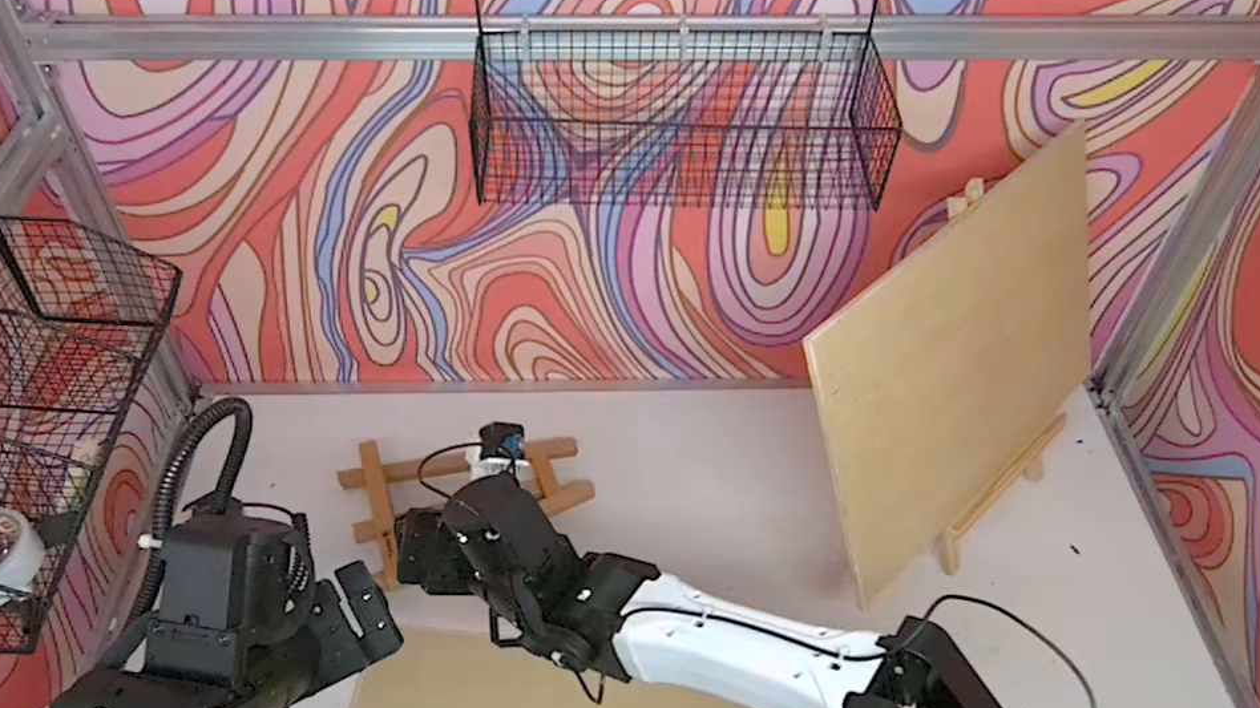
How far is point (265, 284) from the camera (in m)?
1.15
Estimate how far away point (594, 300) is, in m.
1.17
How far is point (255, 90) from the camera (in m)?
0.97
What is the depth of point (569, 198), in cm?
107.3
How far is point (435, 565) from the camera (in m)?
0.79
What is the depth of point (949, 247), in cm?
85.9
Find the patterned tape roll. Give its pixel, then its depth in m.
(4, 546), 0.728 m
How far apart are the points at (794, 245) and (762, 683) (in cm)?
67.3
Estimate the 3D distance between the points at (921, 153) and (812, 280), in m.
0.19
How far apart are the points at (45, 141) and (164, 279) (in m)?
0.22
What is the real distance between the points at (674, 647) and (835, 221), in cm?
64.8
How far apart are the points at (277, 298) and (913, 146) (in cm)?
74.0
